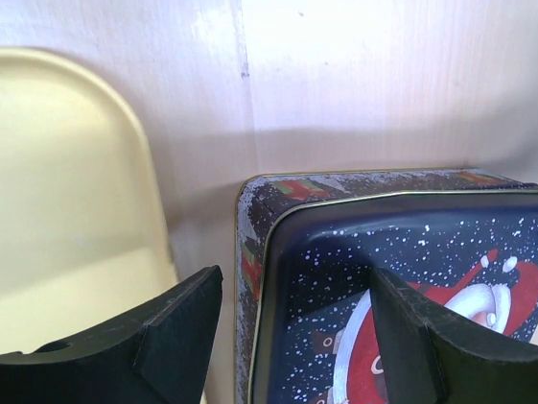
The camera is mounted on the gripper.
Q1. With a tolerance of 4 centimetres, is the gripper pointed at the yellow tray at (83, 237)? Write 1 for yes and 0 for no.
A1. 0

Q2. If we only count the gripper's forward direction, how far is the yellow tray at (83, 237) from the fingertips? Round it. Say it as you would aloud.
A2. One centimetre.

